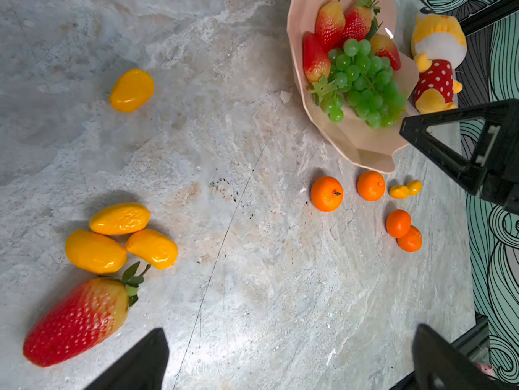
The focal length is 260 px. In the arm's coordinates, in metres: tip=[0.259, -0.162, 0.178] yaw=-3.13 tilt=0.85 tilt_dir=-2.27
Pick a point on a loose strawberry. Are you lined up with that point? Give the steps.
Loose strawberry: at (76, 320)
Going straight down, the gripper lands at: (174, 274)
Gap right in the picture ≈ -0.065 m
Gap up in the picture ≈ -0.017 m
Picture right, in the arm's axes = (cos(yaw), sin(yaw)) = (cos(-3.13), sin(-3.13)) = (-1.000, -0.012)
Picture up, in the arm's axes = (-sin(yaw), cos(yaw)) = (0.012, -1.000)
Move = gap right × picture right + gap up × picture up = -0.065 × (-1.000, -0.012) + (-0.017) × (0.012, -1.000) = (0.065, 0.018) m
New position = tip + move = (0.259, -0.162) + (0.065, 0.018) = (0.324, -0.144) m
Distance to move = √(0.065² + 0.018²) = 0.067 m
Lined up (within 0.02 m)? 0.067 ≥ 0.02, so no
